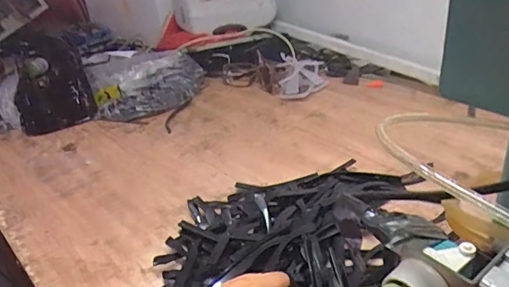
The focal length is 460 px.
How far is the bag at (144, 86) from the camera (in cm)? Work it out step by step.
Edge pixels: (93, 96), (204, 70)
Actual size ≈ 28.1 cm
Size in pixels = √((204 − 93)² + (96 − 70)²) = 114 px
Depth = focal length × actual size / size in pixels = 460 × 28.1 / 114 = 113.4 cm
